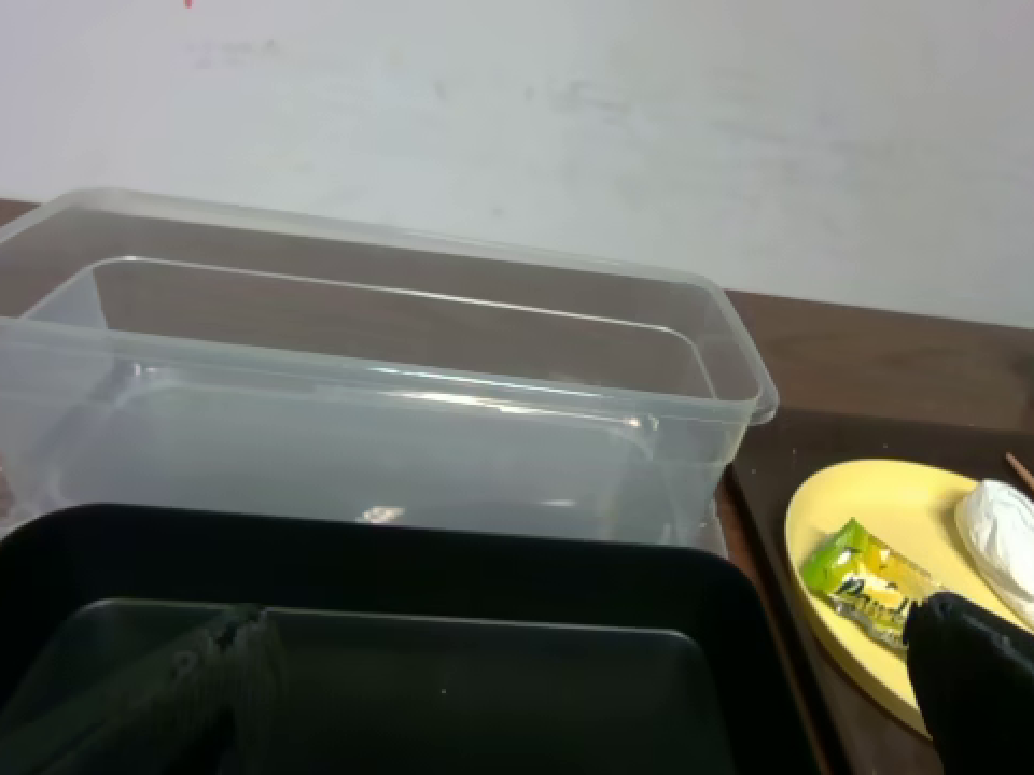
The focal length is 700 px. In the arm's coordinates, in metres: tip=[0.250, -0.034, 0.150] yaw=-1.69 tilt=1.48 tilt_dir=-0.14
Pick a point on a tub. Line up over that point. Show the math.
Tub: pixel (347, 410)
Going straight down, the gripper lands: below the image
Gap right in the image ≈ -0.076 m
Gap up in the image ≈ 0.160 m
Image right, in the arm's axes = (cos(yaw), sin(yaw)) = (cos(-1.69), sin(-1.69)) = (-0.119, -0.993)
Image up, in the arm's axes = (-sin(yaw), cos(yaw)) = (0.993, -0.119)
Move = gap right * image right + gap up * image up = -0.076 * (-0.119, -0.993) + 0.160 * (0.993, -0.119) = (0.168, 0.056) m
New position = tip + move = (0.250, -0.034) + (0.168, 0.056) = (0.418, 0.022) m
Distance to move = sqrt(0.168^2 + 0.056^2) = 0.177 m
Lined up already (within 0.02 m)? 0.177 >= 0.02, so no
